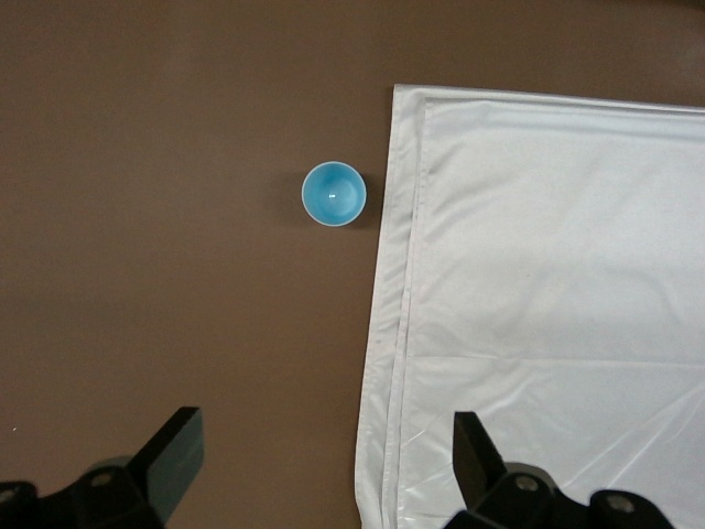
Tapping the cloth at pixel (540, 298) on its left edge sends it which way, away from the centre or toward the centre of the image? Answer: Away from the centre.
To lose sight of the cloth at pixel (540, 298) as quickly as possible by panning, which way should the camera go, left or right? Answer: Left.
